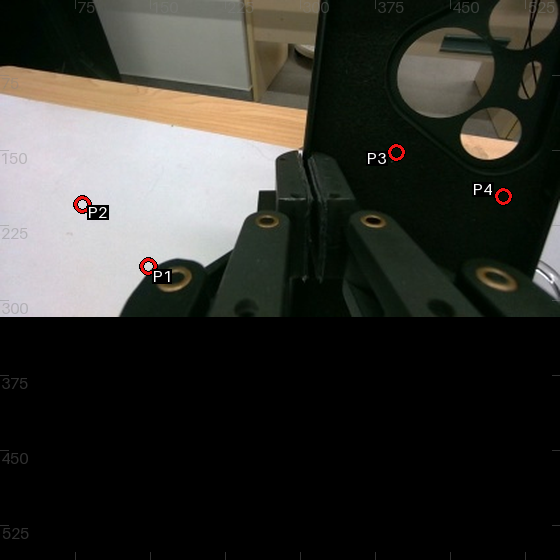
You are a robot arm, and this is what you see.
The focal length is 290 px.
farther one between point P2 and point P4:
point P2
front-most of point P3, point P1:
point P3
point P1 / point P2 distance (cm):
8.6
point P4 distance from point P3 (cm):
4.8
